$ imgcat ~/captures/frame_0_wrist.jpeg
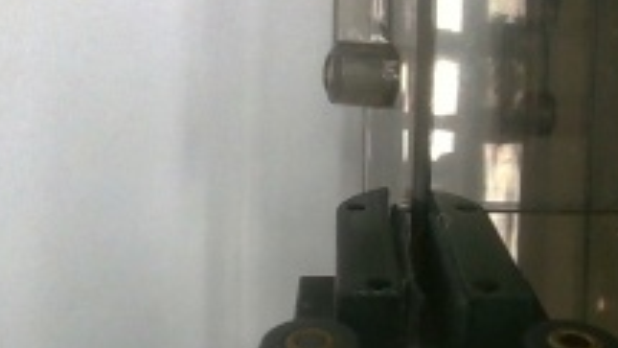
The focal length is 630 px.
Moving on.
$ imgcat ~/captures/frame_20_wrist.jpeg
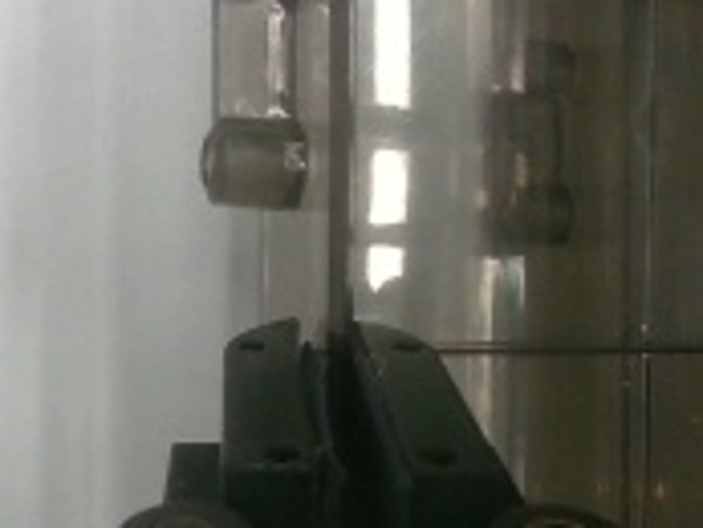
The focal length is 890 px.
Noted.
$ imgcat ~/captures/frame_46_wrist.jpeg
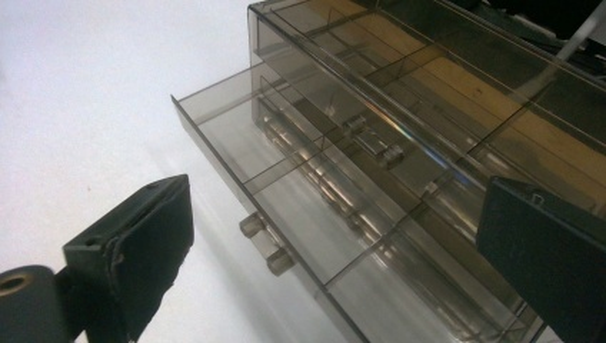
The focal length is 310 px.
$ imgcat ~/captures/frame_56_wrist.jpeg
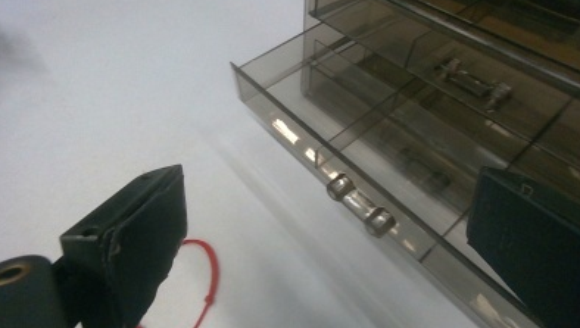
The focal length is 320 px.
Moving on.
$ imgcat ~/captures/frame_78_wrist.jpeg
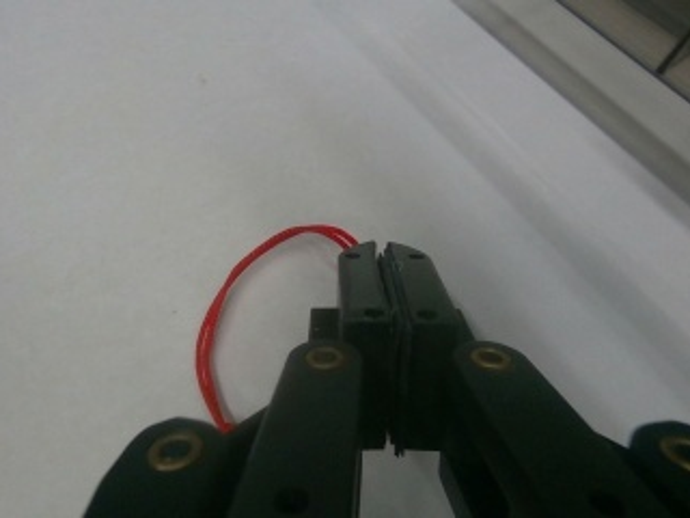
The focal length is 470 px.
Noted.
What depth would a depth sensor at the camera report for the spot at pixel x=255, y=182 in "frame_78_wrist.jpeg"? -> 13.5 centimetres
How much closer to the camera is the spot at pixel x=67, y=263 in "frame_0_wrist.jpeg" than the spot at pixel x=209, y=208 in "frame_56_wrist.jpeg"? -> 6.5 centimetres
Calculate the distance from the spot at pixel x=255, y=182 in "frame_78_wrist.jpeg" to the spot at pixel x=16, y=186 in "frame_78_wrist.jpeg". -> 7.0 centimetres
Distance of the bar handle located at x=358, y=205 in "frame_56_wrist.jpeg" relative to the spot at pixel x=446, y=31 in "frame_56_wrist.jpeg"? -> 9.1 centimetres
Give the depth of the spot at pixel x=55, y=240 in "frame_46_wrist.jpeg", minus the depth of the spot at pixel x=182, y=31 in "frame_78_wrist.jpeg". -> 4.5 centimetres
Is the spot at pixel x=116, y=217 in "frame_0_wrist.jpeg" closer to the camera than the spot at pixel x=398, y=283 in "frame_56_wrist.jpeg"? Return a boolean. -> True
